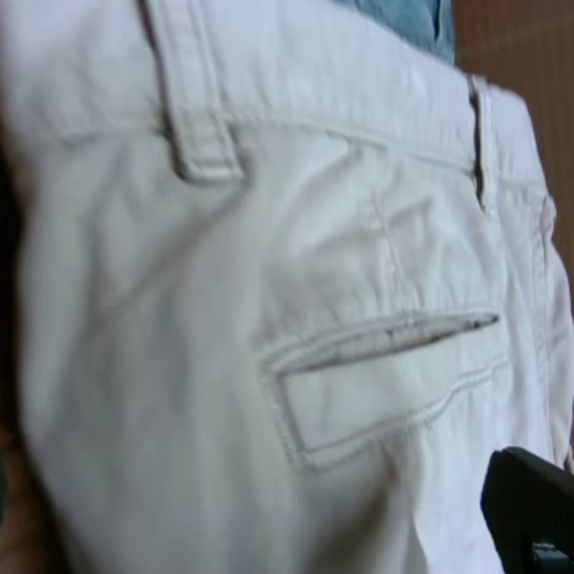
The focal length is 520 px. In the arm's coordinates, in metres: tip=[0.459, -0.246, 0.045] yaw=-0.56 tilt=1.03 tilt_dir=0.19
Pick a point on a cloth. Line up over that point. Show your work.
Cloth: at (298, 324)
Where the gripper would land: (226, 472)
Gap right in the image ≈ 0.016 m
Gap up in the image ≈ 0.029 m
Image right, in the arm's axes = (cos(yaw), sin(yaw)) = (cos(-0.56), sin(-0.56)) = (0.847, -0.531)
Image up, in the arm's axes = (-sin(yaw), cos(yaw)) = (0.531, 0.847)
Move = gap right · image right + gap up · image up = 0.016 · (0.847, -0.531) + 0.029 · (0.531, 0.847) = (0.029, 0.016) m
New position = tip + move = (0.459, -0.246) + (0.029, 0.016) = (0.488, -0.230) m
Distance to move = √(0.029² + 0.016²) = 0.033 m
Lined up to begin with (within 0.02 m)? 0.033 ≥ 0.02, so no
